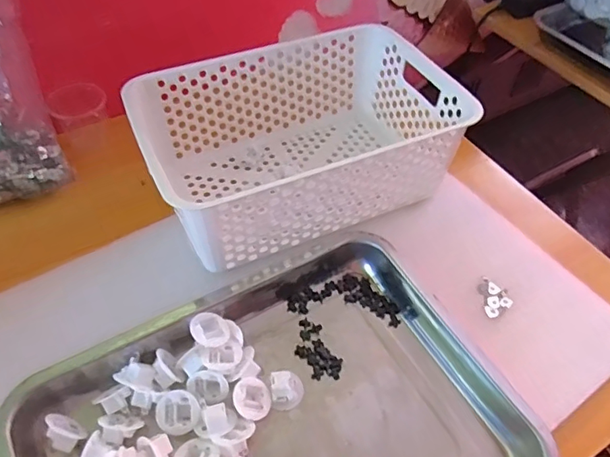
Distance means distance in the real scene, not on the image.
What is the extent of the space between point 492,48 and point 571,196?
45.4 centimetres

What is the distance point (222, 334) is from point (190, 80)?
0.30 m

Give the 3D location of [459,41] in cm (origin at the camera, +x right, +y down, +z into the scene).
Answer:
(30.0, -36.5, 96.3)

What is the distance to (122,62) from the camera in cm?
62.8

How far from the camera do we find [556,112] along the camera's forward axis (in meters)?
1.41

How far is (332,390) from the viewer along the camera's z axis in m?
0.45

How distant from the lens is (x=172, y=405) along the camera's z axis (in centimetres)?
41.6

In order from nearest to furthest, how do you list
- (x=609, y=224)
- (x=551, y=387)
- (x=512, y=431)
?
(x=512, y=431), (x=551, y=387), (x=609, y=224)

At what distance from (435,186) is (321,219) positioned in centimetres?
15.7

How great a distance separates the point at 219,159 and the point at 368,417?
366mm

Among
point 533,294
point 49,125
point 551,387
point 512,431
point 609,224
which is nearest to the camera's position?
point 512,431

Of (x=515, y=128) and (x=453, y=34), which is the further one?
(x=515, y=128)

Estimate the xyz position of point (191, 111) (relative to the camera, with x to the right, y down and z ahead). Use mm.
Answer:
(-136, -140, 594)

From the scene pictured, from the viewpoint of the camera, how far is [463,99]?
20.80 inches

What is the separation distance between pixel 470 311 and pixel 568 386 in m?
0.10

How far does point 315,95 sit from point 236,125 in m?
0.11

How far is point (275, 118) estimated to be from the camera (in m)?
0.65

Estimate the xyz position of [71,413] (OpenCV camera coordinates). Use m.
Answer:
(-0.203, 0.160, 0.430)

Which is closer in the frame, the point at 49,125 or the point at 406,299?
the point at 406,299

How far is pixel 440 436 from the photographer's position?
420mm

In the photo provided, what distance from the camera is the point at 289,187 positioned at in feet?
1.48

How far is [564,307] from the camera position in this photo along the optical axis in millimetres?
501
